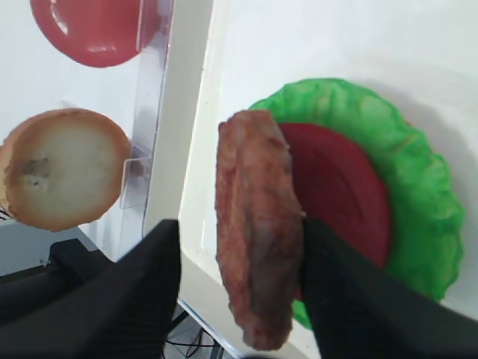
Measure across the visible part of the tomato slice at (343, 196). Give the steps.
Physical span ~ 6.7 cm
Edge pixels: (299, 123), (384, 264)
Apparent span = sqrt((384 - 299)**2 + (264 - 123)**2) = 165 px
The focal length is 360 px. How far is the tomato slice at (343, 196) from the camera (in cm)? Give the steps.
Distance from the camera = focal length * physical span / apparent span = 360 * 6.7 / 165 = 14.6 cm
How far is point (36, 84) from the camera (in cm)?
44.2
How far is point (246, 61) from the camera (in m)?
0.218
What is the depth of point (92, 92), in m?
0.352
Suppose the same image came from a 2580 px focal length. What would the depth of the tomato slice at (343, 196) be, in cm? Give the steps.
Distance from the camera = focal length * physical span / apparent span = 2580 * 6.7 / 165 = 104.8 cm
